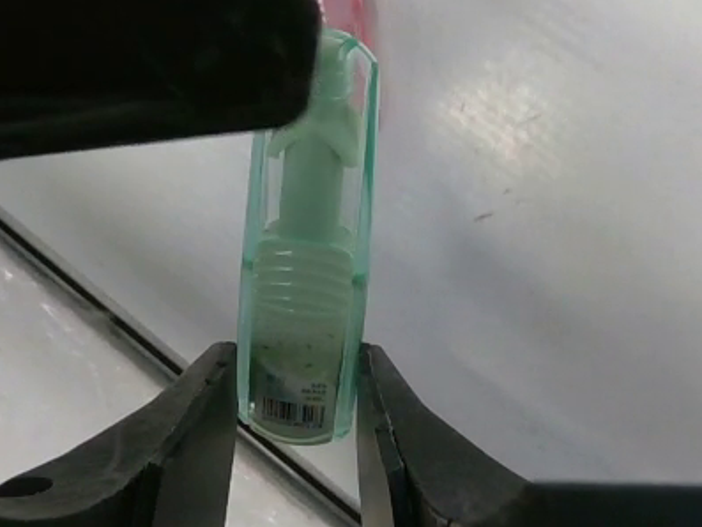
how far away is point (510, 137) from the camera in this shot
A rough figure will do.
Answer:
About 23 centimetres
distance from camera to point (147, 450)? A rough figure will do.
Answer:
About 9 centimetres
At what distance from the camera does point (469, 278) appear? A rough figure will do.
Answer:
About 24 centimetres
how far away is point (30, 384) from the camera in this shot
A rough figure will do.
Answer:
About 28 centimetres
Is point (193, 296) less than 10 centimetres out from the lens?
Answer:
No
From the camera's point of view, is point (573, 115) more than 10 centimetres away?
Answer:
Yes
